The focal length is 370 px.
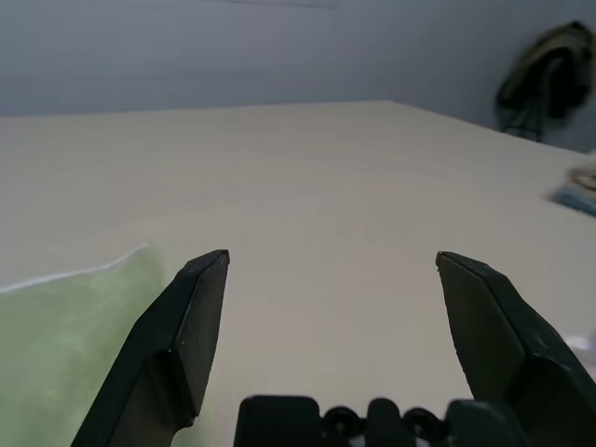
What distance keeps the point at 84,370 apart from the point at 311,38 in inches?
38.71

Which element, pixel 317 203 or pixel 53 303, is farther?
pixel 317 203

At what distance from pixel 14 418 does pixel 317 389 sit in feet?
0.502

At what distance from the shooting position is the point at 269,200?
465 mm

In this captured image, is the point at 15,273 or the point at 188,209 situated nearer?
the point at 15,273

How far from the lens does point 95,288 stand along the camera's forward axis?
225 millimetres

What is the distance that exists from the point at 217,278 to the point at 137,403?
0.152ft

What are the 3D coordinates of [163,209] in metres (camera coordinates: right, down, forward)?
(-0.157, -0.022, 0.429)

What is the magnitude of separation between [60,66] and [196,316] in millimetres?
908

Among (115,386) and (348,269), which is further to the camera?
(348,269)

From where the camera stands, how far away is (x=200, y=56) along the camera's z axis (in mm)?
874

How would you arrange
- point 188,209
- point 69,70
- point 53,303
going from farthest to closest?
1. point 69,70
2. point 188,209
3. point 53,303

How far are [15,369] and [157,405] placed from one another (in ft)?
0.458

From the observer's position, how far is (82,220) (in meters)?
0.396

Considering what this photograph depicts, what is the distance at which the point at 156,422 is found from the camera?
7.5 cm

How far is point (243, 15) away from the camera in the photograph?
2.857 feet

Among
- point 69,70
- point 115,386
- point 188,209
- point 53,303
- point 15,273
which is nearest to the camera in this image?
point 115,386

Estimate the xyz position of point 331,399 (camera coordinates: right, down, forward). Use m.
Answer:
(0.020, 0.105, 0.225)

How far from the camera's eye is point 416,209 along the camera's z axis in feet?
1.535

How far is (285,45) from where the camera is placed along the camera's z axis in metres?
0.945

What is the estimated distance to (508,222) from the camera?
0.452m

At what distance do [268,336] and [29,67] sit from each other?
828 mm

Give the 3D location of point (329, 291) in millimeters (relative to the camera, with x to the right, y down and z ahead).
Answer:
(27, 54, 316)
